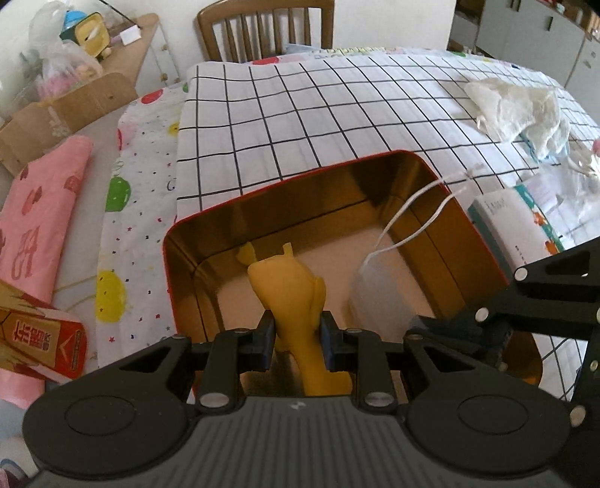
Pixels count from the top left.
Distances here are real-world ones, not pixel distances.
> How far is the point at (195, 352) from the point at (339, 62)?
16.8 inches
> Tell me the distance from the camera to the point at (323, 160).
10.2 inches
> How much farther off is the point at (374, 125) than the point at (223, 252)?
2.9 inches
